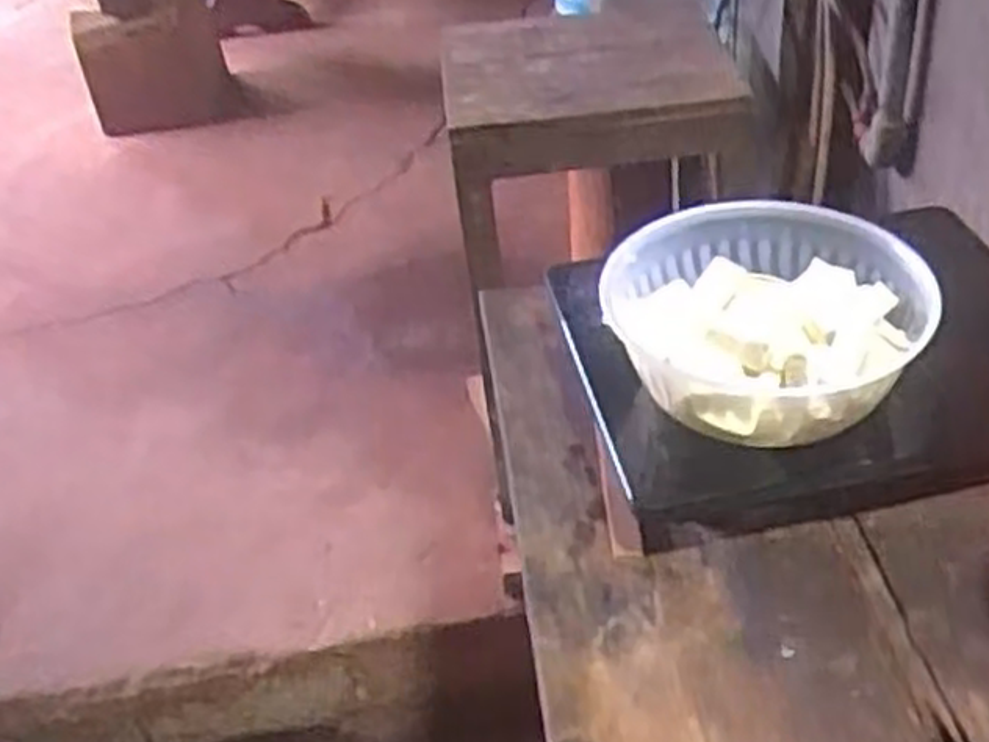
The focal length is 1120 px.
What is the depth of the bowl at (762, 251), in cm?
72.4
